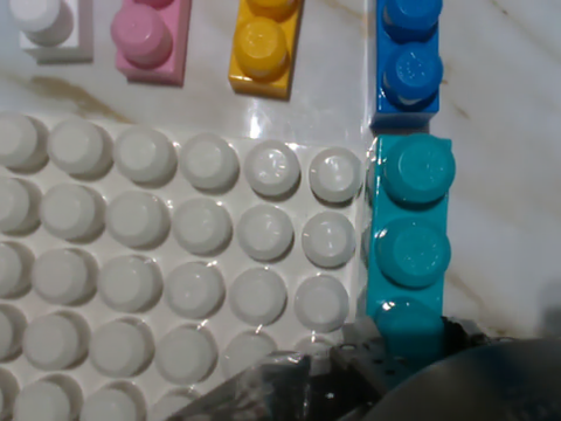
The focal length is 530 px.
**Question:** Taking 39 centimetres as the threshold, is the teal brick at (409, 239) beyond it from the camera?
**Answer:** no

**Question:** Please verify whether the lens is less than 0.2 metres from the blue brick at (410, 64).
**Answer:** no

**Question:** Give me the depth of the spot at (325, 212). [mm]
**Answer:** 259 millimetres

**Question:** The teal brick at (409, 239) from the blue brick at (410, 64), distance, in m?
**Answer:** 0.097 metres

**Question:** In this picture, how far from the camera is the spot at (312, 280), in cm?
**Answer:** 26.1 centimetres

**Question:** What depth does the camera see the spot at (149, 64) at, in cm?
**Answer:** 28.1 centimetres

